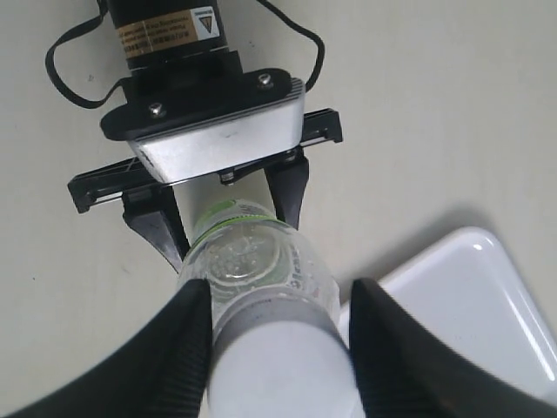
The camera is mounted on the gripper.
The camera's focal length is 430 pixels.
- Find the depth of the point seen at (278, 365). (Unit: cm)
= 9.8
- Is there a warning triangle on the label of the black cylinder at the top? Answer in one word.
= Yes
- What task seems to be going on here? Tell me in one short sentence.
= Two grippers seem to be handing over or jointly holding a rounded object.
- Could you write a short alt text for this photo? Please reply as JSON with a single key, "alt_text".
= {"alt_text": "A black and silver robot gripper and a pair of blurry dark fingers meet around a rounded clear and white object above a pale surface."}
